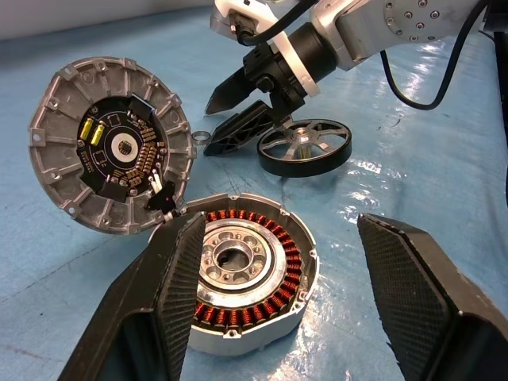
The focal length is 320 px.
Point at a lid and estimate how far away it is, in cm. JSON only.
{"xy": [113, 151], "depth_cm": 16.3}
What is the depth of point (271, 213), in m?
0.201
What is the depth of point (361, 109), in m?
0.388
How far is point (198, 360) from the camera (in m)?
0.159
